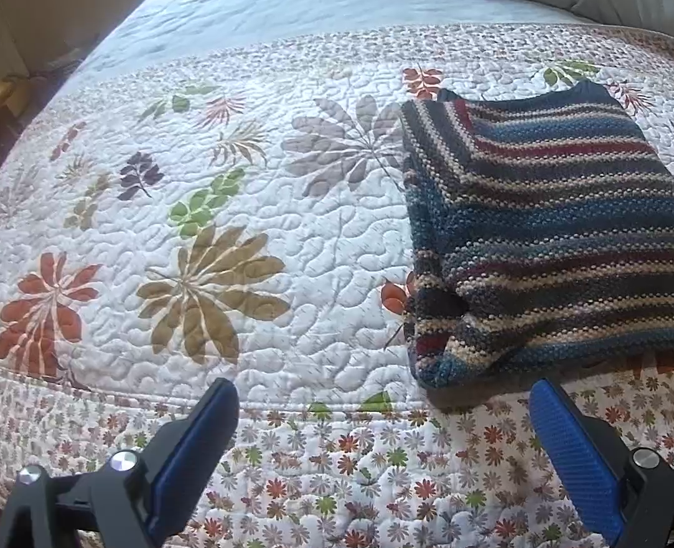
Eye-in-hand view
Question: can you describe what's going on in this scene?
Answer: a gripper with blue pads is held over a bed covered by a white quilt printed with colourful leaves and flowers. a striped knitted item in blues, cream, grey and dark red rests on the right side.

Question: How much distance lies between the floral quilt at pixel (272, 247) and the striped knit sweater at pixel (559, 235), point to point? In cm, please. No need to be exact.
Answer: 23cm

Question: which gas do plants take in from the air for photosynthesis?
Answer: carbon dioxide

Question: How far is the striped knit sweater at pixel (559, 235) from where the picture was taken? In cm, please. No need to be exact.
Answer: 23cm

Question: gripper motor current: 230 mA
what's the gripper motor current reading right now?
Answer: the gripper motor current is 230 mA.

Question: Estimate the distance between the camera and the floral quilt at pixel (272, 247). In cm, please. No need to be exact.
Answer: 34cm

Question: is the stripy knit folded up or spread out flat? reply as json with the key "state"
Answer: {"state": "folded"}

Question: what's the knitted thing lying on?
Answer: a quilt with a leaf and flower print

